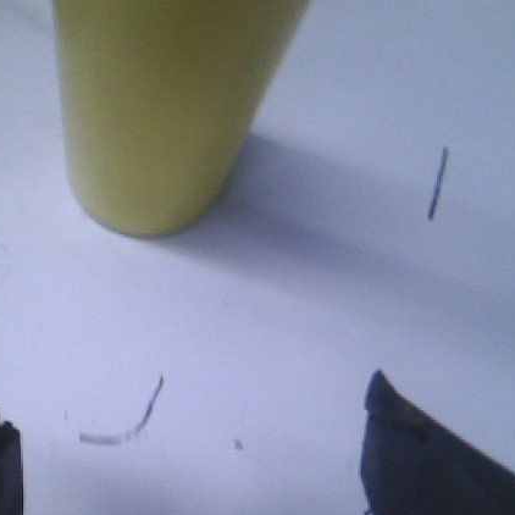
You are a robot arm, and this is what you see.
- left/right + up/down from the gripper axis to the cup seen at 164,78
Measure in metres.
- You'd move 0.006 metres to the left and 0.065 metres up.
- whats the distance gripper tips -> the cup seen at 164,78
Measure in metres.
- 0.080 metres from the fingertips.
